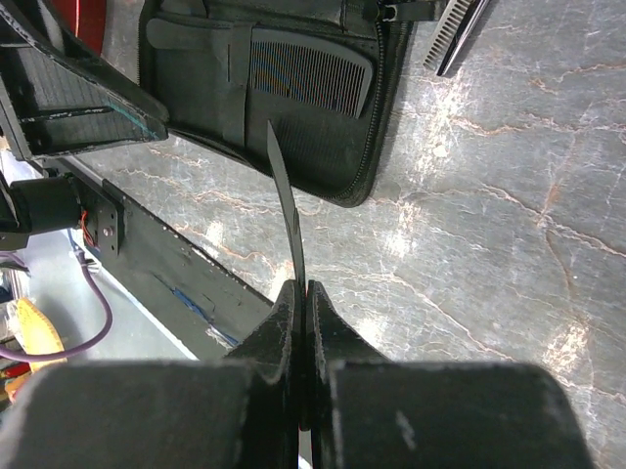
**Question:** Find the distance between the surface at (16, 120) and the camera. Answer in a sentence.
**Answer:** Its depth is about 0.215 m.

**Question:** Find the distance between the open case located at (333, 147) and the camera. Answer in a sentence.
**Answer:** Its depth is about 0.218 m.

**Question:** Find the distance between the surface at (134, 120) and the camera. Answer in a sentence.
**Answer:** Its depth is about 0.248 m.

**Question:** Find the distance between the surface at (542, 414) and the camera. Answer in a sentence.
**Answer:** Its depth is about 0.032 m.

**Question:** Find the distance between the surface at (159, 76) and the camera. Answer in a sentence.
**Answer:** Its depth is about 0.306 m.

